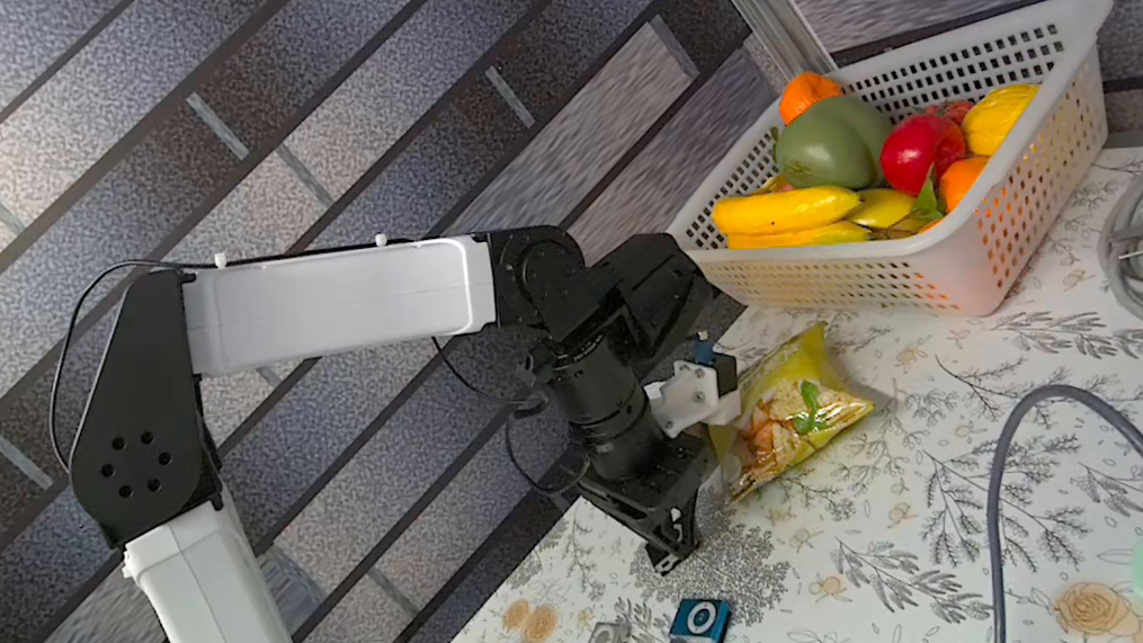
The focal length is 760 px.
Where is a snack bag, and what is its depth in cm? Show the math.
Pixel: (802, 404)
Opposite edges: (751, 371), (807, 458)
Size in the image = √((807 − 751)² + (458 − 371)²) = 103 px
Physical size ≈ 7.8 cm
Depth = focal length × physical size ÷ size in the image = 760 × 7.8 ÷ 103 = 57.6 cm
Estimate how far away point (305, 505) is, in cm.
75.5
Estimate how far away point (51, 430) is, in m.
0.694
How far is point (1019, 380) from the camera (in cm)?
50.1
